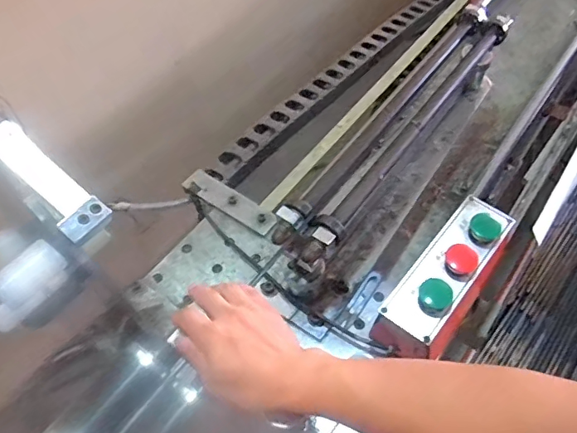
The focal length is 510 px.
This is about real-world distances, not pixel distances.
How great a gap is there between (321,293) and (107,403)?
31.7 centimetres

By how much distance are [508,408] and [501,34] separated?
65.1cm

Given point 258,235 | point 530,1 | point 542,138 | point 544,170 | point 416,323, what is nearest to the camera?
point 416,323

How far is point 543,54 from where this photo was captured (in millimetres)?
1098

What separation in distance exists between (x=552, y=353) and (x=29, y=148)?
0.671 metres

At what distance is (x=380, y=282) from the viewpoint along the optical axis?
0.719m

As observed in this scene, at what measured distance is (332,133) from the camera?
1.019m

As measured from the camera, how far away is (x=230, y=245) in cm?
78.2

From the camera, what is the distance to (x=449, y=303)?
58.5 centimetres

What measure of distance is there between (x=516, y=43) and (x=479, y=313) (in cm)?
70.5

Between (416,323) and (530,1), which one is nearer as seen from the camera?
(416,323)

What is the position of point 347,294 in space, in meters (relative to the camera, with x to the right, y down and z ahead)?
(0.085, 0.112, 0.715)

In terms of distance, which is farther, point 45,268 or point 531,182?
point 531,182

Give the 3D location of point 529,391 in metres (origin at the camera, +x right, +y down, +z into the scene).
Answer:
(0.172, 0.125, 0.348)

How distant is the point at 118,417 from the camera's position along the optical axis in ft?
1.550

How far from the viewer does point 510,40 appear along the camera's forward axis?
1188 mm

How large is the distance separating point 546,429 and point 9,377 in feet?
4.532

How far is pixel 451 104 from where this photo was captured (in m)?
0.872

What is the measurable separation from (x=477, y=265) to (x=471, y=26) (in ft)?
1.387

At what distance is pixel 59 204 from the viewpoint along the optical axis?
50.8cm

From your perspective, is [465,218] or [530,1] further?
[530,1]

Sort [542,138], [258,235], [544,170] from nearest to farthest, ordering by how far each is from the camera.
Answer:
[258,235], [544,170], [542,138]

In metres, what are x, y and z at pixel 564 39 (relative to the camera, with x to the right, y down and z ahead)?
(0.687, -0.440, 1.231)
